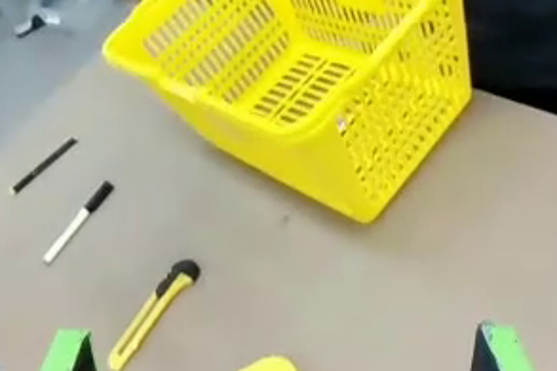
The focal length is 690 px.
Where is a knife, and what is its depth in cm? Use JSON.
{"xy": [154, 314], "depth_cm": 71.0}
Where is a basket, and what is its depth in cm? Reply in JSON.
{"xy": [392, 143], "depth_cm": 63.8}
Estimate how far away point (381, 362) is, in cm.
57.3
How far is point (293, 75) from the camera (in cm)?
88.7
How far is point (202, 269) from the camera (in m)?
0.739
